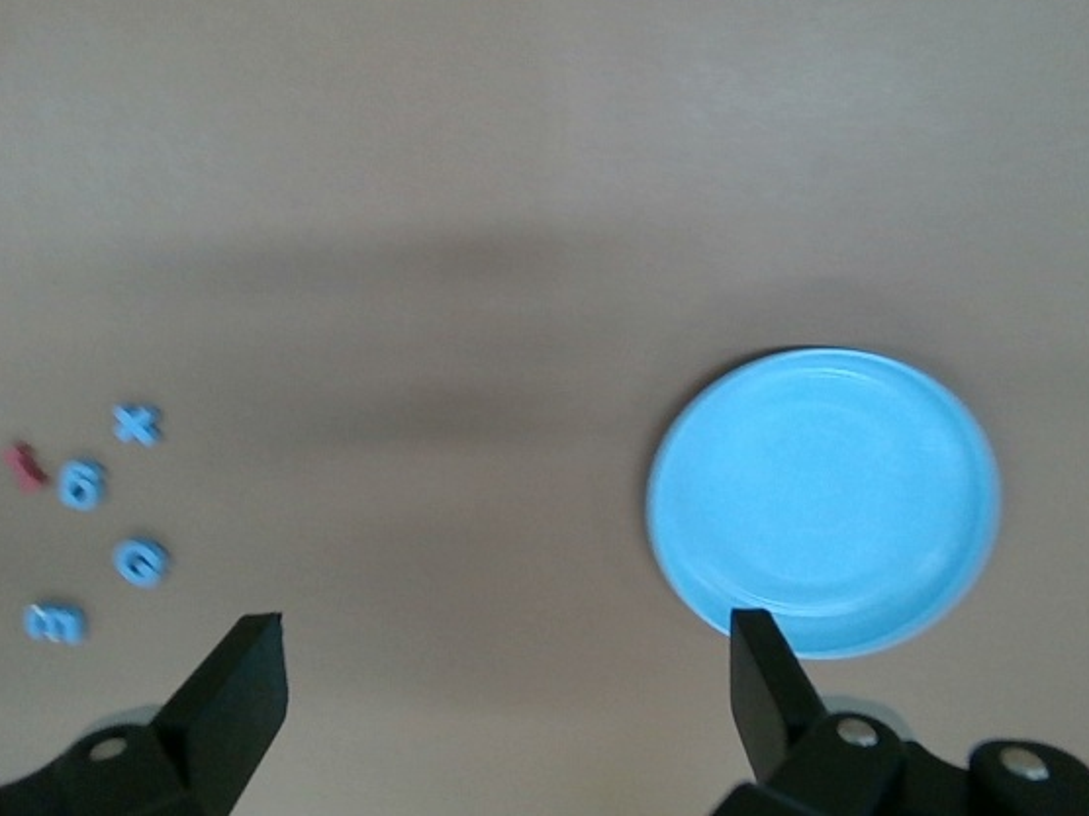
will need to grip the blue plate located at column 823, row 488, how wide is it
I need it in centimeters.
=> 20 cm
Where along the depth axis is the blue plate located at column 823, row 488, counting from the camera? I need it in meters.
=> 0.46 m
